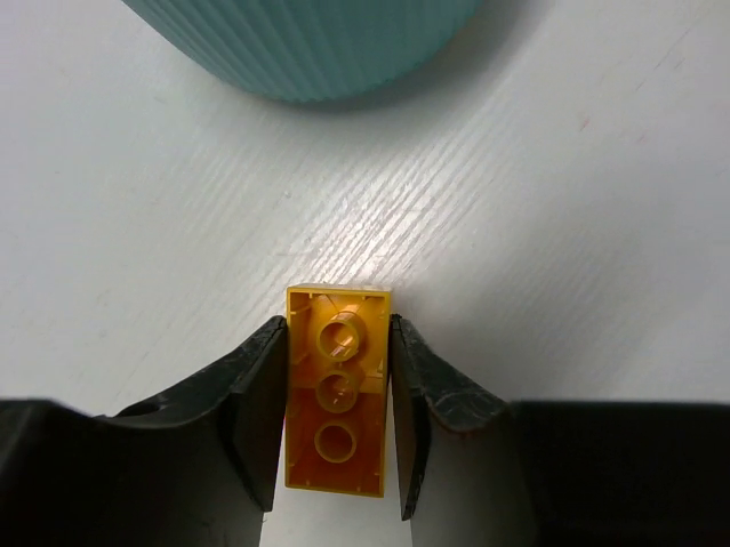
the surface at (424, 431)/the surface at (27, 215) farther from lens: surface at (27, 215)
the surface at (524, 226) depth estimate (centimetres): 18.0
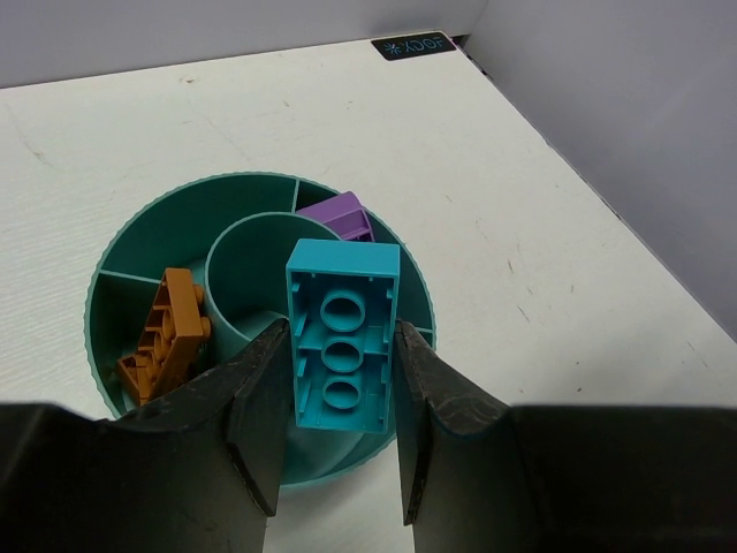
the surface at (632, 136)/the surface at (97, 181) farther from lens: surface at (632, 136)
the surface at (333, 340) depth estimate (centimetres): 13.3
